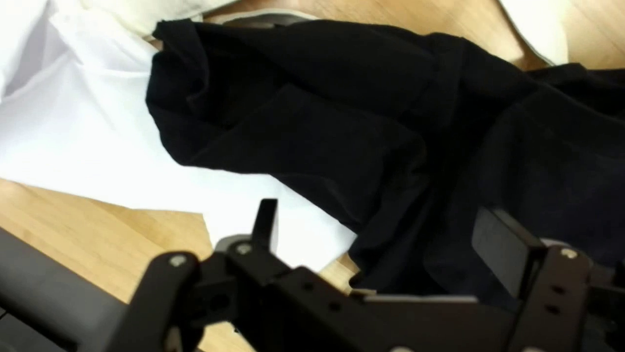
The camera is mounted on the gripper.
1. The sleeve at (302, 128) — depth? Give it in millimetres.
about 209 mm
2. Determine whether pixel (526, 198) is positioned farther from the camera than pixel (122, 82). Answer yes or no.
no
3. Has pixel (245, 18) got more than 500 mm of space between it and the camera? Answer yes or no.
no
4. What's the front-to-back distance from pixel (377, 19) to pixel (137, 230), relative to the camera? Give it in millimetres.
about 102 mm
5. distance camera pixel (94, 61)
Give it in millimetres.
about 250 mm
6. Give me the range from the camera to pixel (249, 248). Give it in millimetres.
about 113 mm
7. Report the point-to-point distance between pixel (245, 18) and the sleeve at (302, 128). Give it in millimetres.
about 92 mm
